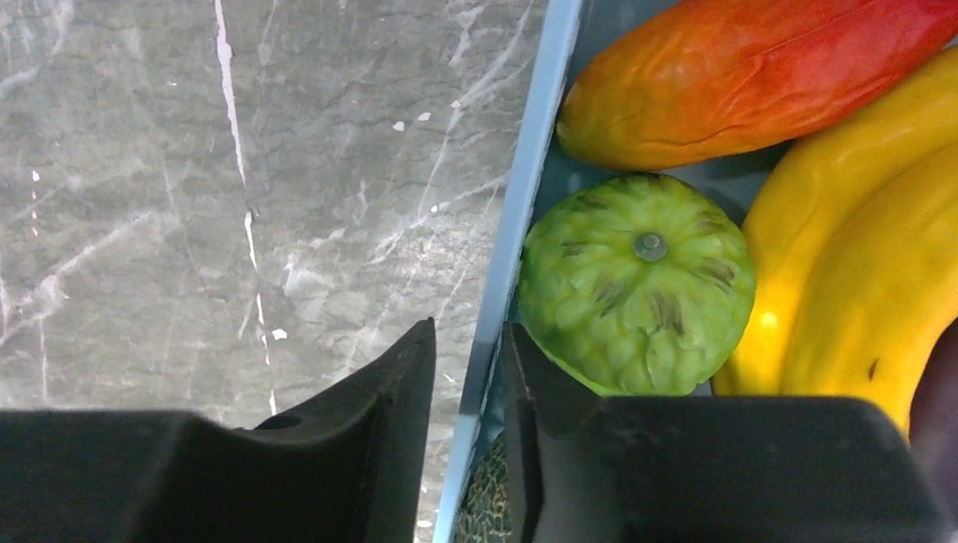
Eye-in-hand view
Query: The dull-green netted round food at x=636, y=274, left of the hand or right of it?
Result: Right
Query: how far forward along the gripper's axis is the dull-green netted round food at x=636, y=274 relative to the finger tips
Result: About 0.8 centimeters
